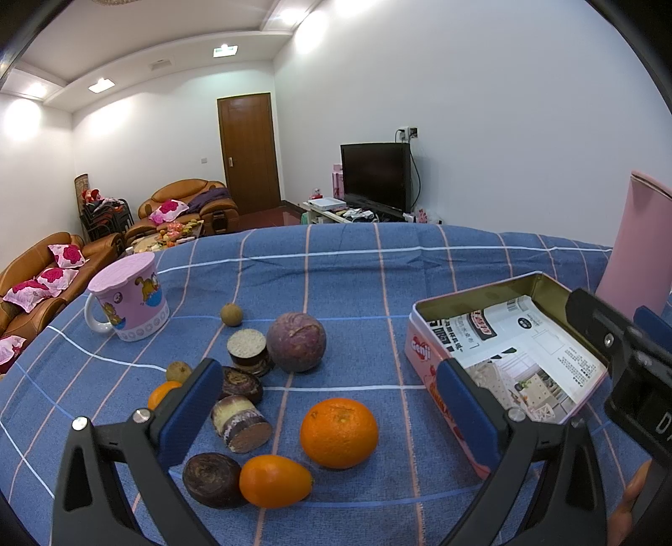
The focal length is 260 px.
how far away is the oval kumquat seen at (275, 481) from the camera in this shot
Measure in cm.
10.4 cm
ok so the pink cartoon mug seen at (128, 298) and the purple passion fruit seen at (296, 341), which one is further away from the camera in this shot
the pink cartoon mug
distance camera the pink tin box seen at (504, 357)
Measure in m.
0.192 m
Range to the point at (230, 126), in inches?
130.4 in
